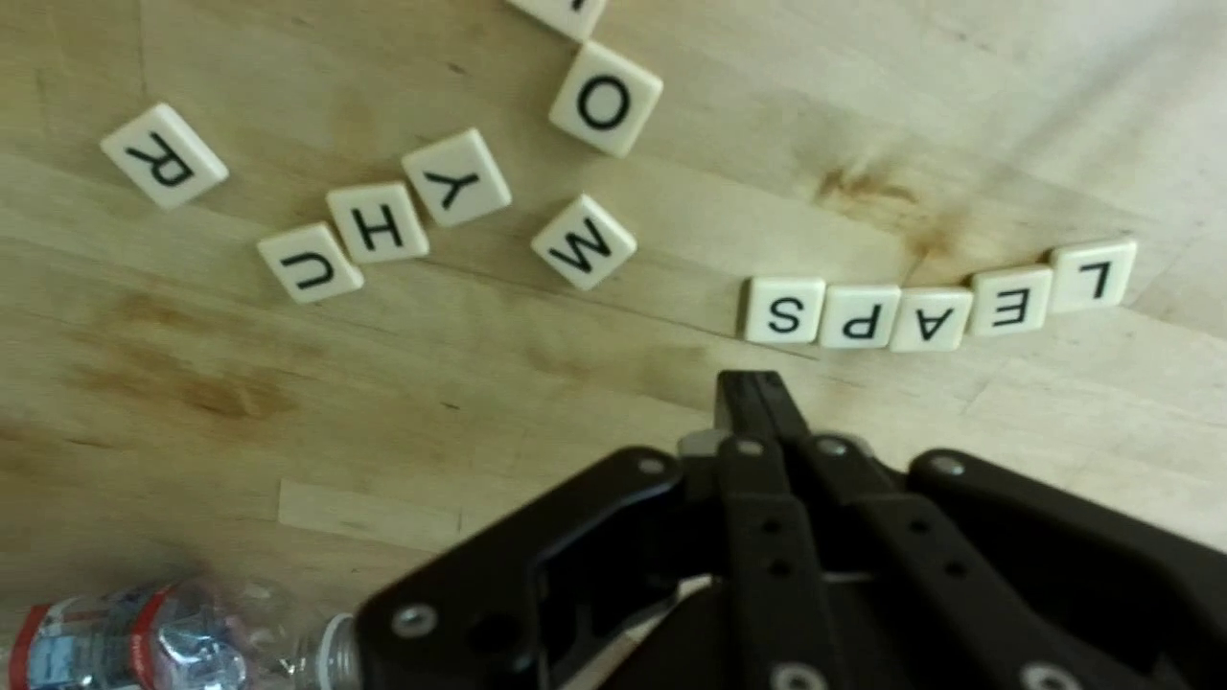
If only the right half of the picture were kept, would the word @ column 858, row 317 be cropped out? No.
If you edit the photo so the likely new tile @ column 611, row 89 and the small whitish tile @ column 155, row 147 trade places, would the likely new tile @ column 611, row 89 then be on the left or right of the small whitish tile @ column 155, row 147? Left.
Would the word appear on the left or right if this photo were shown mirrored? Left.
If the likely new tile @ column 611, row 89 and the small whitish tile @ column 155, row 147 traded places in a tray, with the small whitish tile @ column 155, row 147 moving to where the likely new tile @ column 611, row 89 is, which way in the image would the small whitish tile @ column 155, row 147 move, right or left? Right.
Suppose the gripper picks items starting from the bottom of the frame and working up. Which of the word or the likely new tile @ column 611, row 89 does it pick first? The word.
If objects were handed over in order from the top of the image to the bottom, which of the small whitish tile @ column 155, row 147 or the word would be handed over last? The word.
